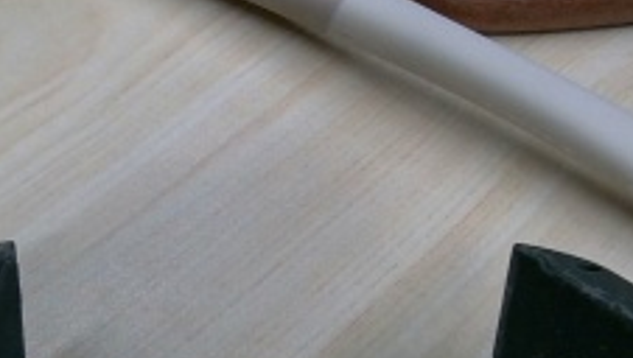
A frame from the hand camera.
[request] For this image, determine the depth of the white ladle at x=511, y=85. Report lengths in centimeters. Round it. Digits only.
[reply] 14
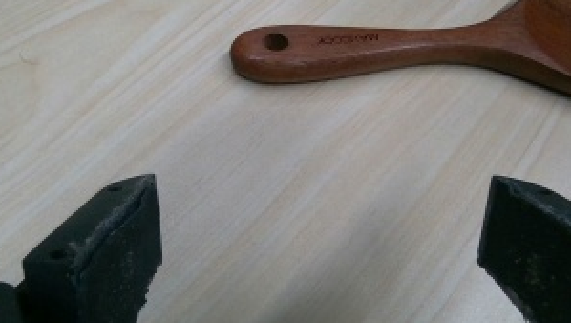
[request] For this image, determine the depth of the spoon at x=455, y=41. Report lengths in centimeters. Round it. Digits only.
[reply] 17
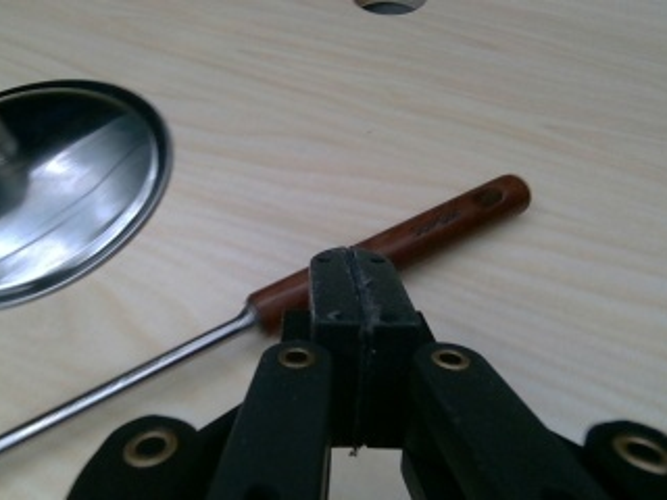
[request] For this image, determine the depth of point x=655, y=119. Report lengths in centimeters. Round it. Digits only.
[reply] 23
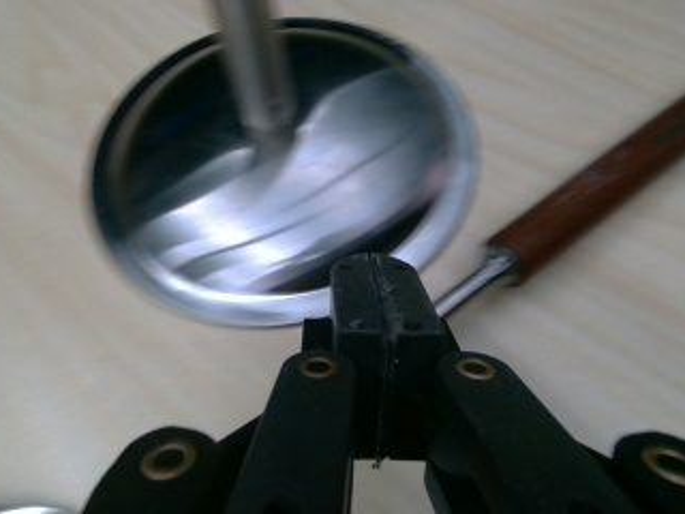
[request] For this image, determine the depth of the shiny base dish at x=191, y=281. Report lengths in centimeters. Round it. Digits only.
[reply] 15
